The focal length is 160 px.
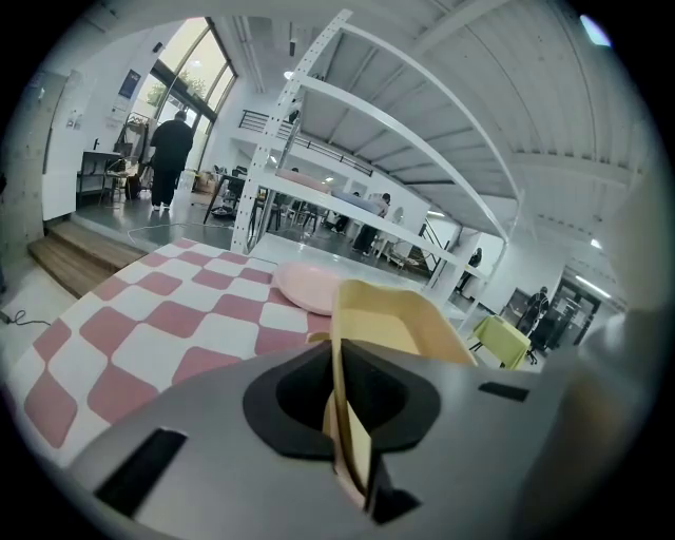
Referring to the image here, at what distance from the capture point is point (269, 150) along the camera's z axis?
46.6 cm

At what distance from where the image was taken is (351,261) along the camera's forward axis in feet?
4.384

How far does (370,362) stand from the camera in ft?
0.252

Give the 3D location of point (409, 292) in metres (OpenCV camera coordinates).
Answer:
(0.082, 0.030, 0.166)

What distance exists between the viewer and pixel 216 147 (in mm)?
3548

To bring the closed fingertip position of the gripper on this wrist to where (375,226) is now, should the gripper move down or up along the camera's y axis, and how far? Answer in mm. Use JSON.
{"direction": "up", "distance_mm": 225}

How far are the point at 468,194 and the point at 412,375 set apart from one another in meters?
1.145

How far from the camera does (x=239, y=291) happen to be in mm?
312

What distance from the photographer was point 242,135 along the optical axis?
404.4 cm

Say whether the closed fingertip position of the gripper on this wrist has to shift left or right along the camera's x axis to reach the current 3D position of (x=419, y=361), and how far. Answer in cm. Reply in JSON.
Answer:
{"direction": "right", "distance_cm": 3.6}

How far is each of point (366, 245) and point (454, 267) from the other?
2.664m

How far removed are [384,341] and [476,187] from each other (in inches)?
82.61

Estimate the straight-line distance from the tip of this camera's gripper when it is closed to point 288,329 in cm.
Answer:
19.8

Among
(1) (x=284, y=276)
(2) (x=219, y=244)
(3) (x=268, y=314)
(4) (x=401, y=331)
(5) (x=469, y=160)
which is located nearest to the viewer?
(4) (x=401, y=331)

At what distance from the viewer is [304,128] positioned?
831mm

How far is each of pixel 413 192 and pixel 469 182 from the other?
2.575 ft

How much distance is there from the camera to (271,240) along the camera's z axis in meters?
0.988

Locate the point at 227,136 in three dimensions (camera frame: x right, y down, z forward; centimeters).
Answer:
(-352.9, -420.9, 372.6)

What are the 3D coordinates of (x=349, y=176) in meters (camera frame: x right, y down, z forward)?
(0.539, -3.409, 5.637)

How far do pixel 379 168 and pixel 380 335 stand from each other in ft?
4.274

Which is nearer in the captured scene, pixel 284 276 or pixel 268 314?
pixel 268 314

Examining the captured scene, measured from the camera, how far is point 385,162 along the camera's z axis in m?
0.995

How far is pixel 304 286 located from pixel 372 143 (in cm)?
90.0

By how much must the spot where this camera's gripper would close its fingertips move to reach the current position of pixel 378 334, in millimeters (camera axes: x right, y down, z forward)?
(36, 19, 44)

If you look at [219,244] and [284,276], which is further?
[219,244]

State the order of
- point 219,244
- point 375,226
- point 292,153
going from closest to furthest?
point 375,226 < point 219,244 < point 292,153

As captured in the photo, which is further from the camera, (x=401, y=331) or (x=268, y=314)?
(x=268, y=314)
